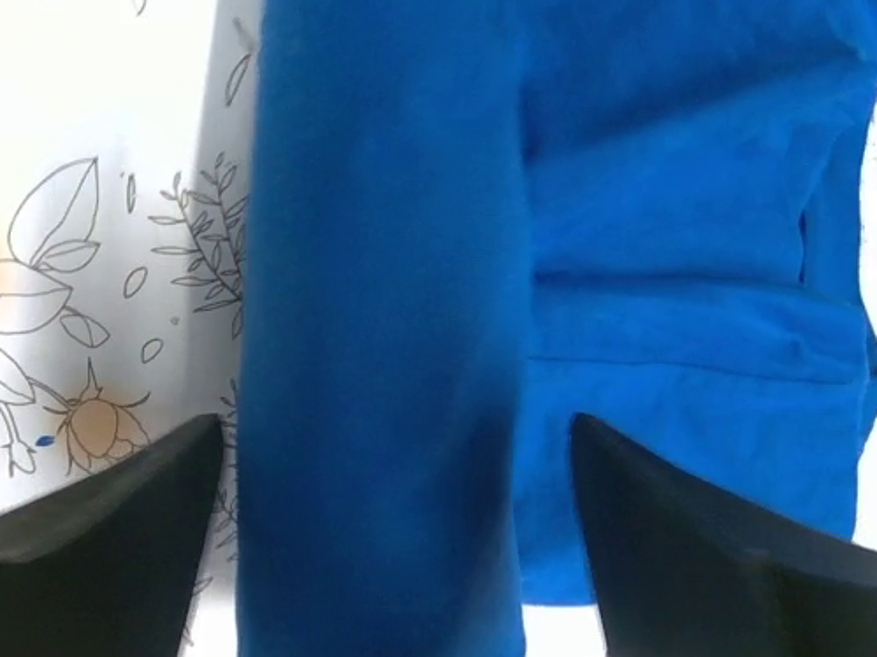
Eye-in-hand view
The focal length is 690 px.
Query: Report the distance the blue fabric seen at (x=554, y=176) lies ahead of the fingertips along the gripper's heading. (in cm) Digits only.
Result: 6.0
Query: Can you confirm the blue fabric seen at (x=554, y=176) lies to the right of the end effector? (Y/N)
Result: Y
